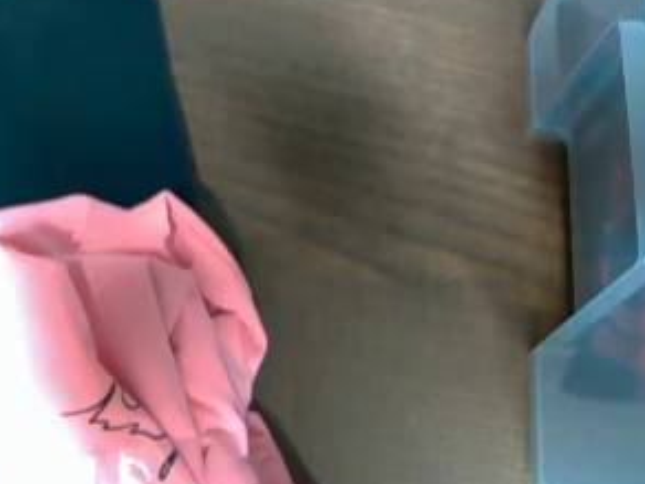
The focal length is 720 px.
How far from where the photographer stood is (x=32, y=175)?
0.263 metres

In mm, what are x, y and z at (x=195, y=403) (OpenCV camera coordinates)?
(-41, 52, 234)

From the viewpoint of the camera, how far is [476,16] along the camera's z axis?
36.0 centimetres

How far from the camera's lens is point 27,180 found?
26.2cm

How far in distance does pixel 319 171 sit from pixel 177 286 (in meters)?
0.101

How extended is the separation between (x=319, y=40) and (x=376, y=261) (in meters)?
0.112

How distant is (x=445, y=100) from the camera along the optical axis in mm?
340

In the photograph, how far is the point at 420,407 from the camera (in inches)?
11.45

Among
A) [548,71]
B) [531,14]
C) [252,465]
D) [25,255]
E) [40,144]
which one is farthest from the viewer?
[531,14]

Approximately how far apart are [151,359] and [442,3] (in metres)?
0.236

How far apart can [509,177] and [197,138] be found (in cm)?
14.3

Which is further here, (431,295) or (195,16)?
(195,16)

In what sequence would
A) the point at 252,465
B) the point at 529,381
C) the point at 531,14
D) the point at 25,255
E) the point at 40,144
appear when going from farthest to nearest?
the point at 531,14 → the point at 529,381 → the point at 40,144 → the point at 252,465 → the point at 25,255

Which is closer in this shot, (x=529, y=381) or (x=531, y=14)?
(x=529, y=381)

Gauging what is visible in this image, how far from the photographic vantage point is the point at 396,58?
34.3cm

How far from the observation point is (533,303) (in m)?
0.313

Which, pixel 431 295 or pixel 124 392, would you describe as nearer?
pixel 124 392

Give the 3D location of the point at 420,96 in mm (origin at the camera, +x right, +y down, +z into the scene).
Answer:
(46, -70, 339)

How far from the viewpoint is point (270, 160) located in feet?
1.036

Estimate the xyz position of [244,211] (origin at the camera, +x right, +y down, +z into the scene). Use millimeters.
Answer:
(-34, -13, 306)

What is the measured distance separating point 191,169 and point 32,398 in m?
0.123

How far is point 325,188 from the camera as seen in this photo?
1.033 feet

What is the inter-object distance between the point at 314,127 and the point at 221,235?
0.067 meters
